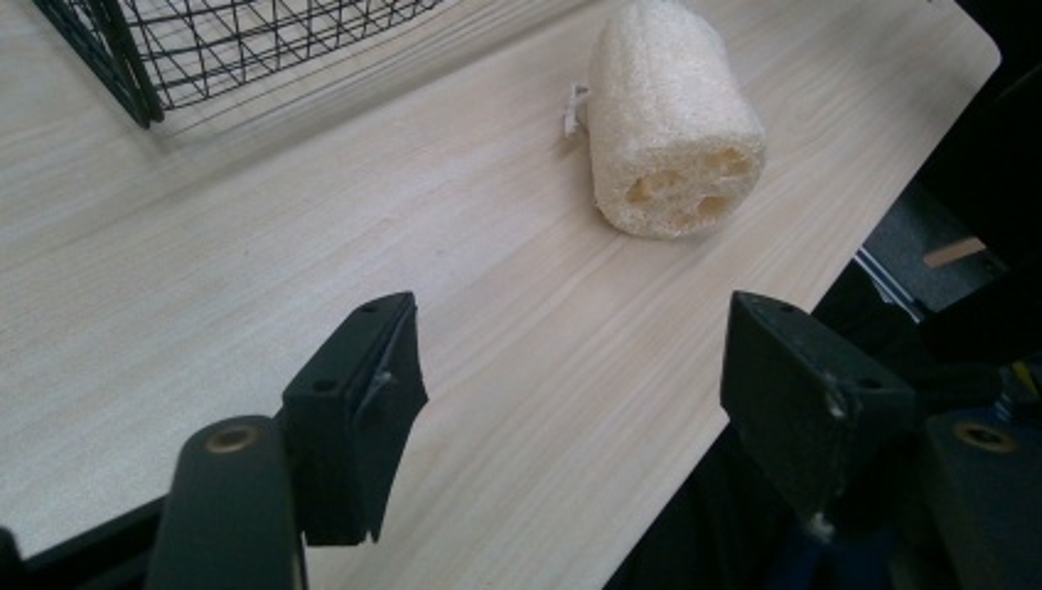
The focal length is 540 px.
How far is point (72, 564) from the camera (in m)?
0.057
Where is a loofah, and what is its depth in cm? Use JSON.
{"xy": [669, 121], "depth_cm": 18.4}
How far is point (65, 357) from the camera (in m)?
0.149
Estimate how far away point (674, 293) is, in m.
0.230
